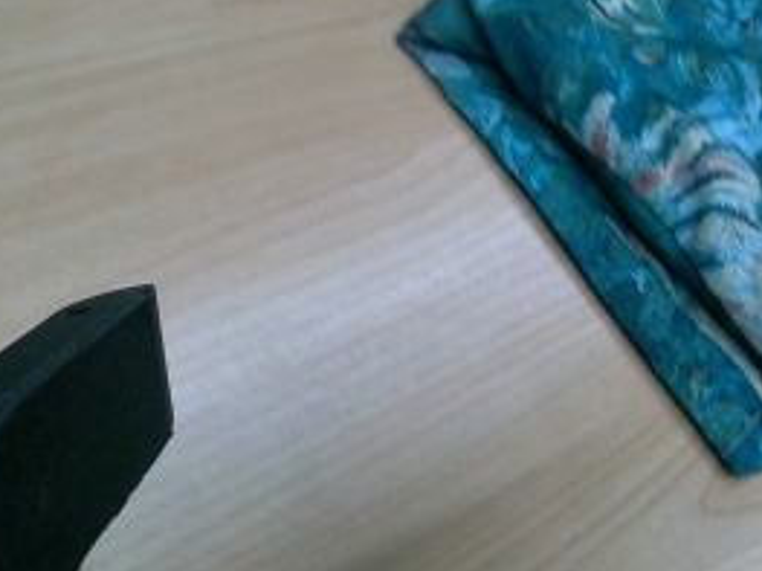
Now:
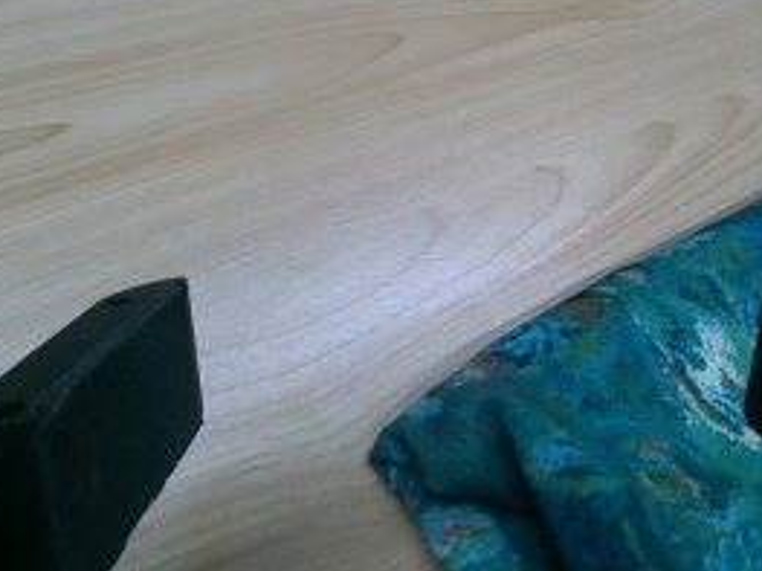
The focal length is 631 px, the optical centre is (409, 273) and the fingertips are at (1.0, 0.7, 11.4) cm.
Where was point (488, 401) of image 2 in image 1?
out of view
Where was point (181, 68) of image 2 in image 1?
out of view
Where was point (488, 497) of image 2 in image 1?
[461, 48]
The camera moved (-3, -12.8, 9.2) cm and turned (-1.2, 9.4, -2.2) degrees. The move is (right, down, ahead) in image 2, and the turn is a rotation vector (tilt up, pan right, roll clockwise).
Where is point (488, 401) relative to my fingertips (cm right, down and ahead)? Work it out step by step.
In image 1: out of view, so can't triangulate
Depth: about 12.0 cm
Right of the camera = (x - centre x) * depth / focal length = (488 - 409) * 12.0 / 631 = 1.5 cm
Down from the camera = (y - centre y) * depth / focal length = (401 - 273) * 12.0 / 631 = 2.4 cm
Offset = (right, down, depth) - fingertips = (1.5, 2.4, 12.0) - (1.0, 0.7, 11.4) = (0.5, 1.7, 0.6) cm
Would closing now pinch that exact spot? no
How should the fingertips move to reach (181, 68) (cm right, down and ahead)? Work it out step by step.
In image 1: out of view, so can't triangulate
Depth: about 17.0 cm
Right of the camera = (x - centre x) * depth / focal length = (181 - 409) * 17.0 / 631 = -6.1 cm
Down from the camera = (y - centre y) * depth / focal length = (68 - 273) * 17.0 / 631 = -5.5 cm
Offset = (right, down, depth) - fingertips = (-6.1, -5.5, 17.0) - (1.0, 0.7, 11.4) = (-7.1, -6.2, 5.6) cm
Would closing now pinch that exact spot? no
